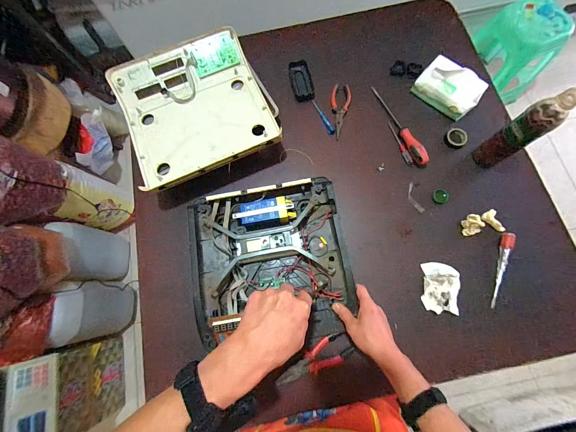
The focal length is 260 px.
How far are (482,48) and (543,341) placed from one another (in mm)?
1586

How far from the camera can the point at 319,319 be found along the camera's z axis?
53.9 centimetres

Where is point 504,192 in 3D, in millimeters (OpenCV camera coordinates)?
(504, -54, 608)

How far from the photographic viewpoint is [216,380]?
0.910ft

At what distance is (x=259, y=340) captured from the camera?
308 millimetres

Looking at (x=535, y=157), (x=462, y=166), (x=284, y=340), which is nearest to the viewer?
(x=284, y=340)

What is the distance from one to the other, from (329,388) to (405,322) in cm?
20.4

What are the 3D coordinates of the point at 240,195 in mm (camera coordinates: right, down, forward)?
(-108, -47, 592)

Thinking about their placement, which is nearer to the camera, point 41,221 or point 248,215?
point 248,215

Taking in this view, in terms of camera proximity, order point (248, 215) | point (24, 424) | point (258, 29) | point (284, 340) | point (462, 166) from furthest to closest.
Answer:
point (258, 29), point (24, 424), point (462, 166), point (248, 215), point (284, 340)

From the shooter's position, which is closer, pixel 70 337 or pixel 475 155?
pixel 475 155

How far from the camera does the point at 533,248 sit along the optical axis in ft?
1.87

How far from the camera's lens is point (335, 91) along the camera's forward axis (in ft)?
2.27

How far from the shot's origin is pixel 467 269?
57.2 centimetres

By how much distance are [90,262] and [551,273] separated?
1.47 meters

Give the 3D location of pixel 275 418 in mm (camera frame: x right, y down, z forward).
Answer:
(-24, 386, 499)

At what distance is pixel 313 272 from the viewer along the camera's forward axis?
0.55 m

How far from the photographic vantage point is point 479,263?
0.57 m

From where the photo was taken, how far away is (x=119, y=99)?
0.67 metres

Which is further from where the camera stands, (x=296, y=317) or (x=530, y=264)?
(x=530, y=264)

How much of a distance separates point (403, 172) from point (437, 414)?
0.47 m

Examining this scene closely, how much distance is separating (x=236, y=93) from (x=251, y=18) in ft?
2.22

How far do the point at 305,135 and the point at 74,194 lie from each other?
0.99 meters
